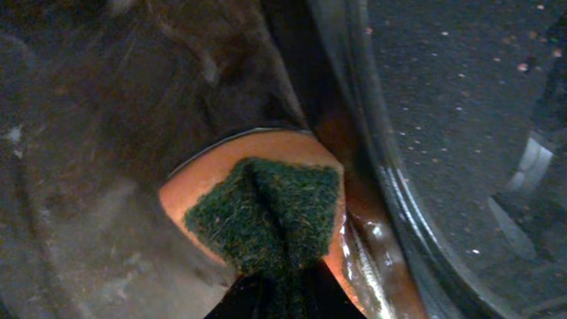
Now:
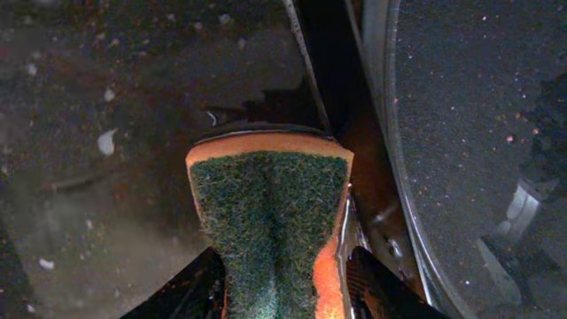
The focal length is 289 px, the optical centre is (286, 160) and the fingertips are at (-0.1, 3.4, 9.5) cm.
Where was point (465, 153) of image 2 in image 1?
[464, 92]
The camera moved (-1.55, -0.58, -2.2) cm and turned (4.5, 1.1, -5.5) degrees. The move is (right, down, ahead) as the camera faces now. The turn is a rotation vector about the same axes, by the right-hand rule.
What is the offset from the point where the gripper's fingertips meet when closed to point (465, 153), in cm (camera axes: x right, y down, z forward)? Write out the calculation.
In image 1: (464, 92)
Lens distortion: small
With the camera's turn undone = (464, 92) rotated by (-4.5, -1.1, 5.5) degrees = (459, 133)
Disparity in y = 133 - 153 = -20 px
Pixels from centre = 133 - 160 = -27 px
Depth = (focal length · move down - pixels from centre · move ahead) / disparity = (289 · (-0.58) - (-27) · (-2.2)) / (-20) = (-167.62 - 59.4) / (-20) = -227.02 / (-20) = 11.4 cm
Right of the camera = (x - centre x) · depth / focal length = (465 - 286) · 11.4 / 289 = 7.1 cm
Down from the camera = (y - centre y) · depth / focal length = (153 - 160) · 11.4 / 289 = -0.3 cm
From the fingertips = (right, down, depth) - fingertips = (7.1, -0.3, 11.4) - (-0.1, 3.4, 9.5) = (7.2, -3.7, 1.9) cm
Between the fingers? no
